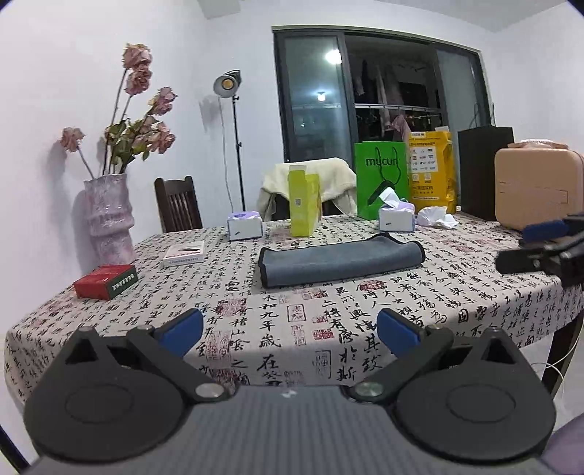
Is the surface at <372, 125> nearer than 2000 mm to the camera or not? No.
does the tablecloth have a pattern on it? Yes, it has a small dark print on a light background.
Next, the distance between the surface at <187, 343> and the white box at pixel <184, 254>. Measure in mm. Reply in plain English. The distance is about 527 mm.
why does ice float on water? Ice is less dense than liquid water because its molecules spread out into an open crystal structure when it freezes.
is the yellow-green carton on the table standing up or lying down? It's standing upright.
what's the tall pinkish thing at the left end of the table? It's a vase holding pink flowers.
